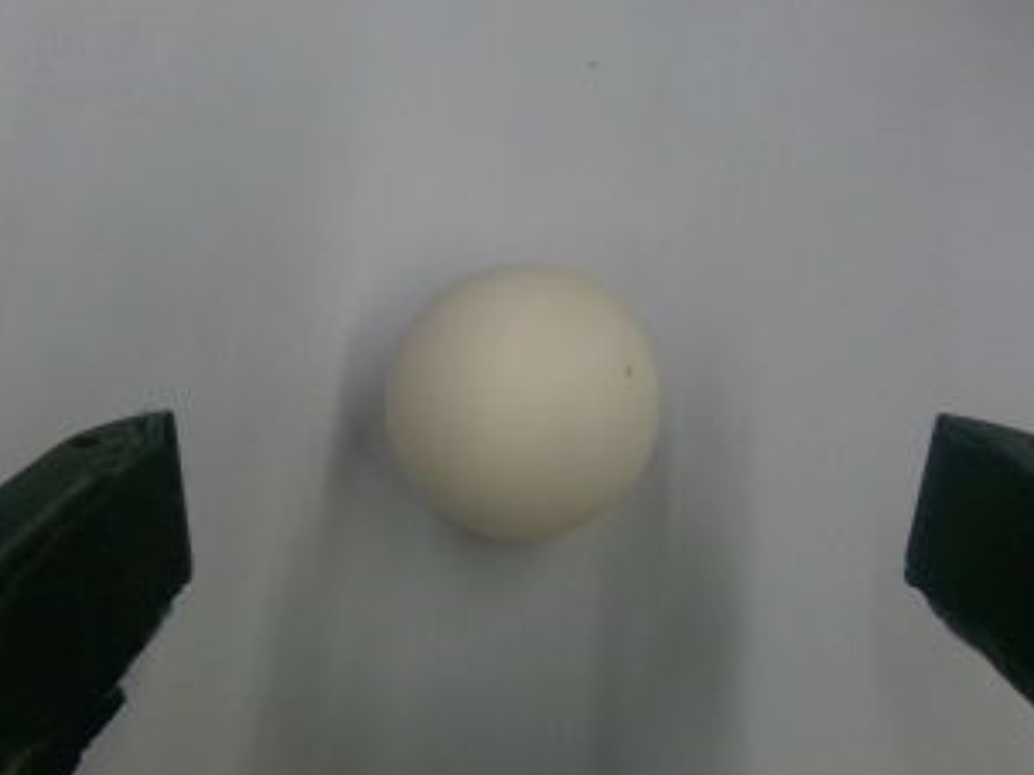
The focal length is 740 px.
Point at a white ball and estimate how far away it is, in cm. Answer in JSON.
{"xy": [523, 394], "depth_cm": 9.5}
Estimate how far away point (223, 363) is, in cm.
13.7
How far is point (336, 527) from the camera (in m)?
0.130
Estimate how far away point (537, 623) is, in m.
0.126
